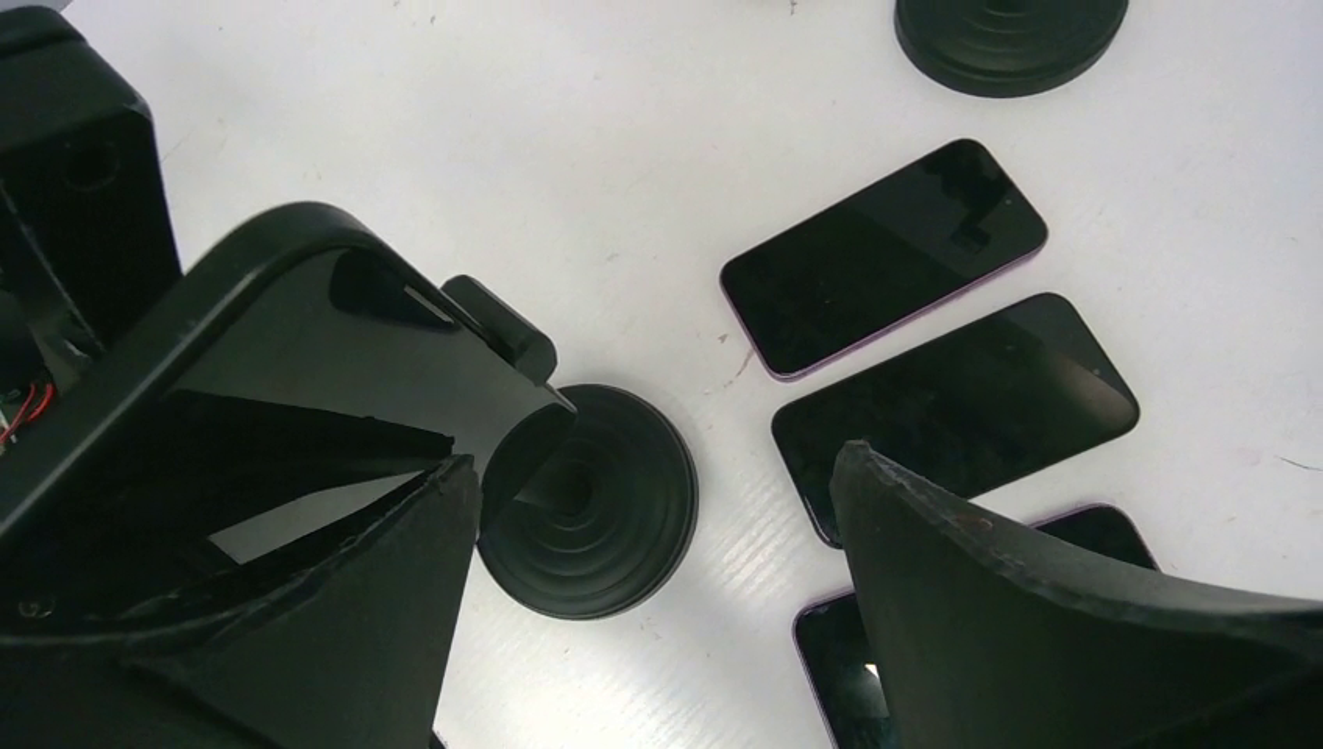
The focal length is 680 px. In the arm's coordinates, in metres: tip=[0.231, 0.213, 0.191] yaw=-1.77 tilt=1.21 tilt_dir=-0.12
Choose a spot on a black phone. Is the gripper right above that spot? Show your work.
Black phone: at (1095, 529)
Spot straight below the gripper: (741, 534)
Gap right in the image ≈ 0.145 m
Gap up in the image ≈ -0.002 m
Image right, in the arm's axes = (cos(yaw), sin(yaw)) = (cos(-1.77), sin(-1.77)) = (-0.198, -0.980)
Image up, in the arm's axes = (-sin(yaw), cos(yaw)) = (0.980, -0.198)
Move = gap right × image right + gap up × image up = 0.145 × (-0.198, -0.980) + (-0.002) × (0.980, -0.198) = (-0.031, -0.142) m
Goal = tip + move = (0.231, 0.213) + (-0.031, -0.142) = (0.200, 0.071) m
Distance to move = √((-0.031)² + (-0.142)²) = 0.145 m
Lined up (within 0.02 m)? 0.145 ≥ 0.02, so no
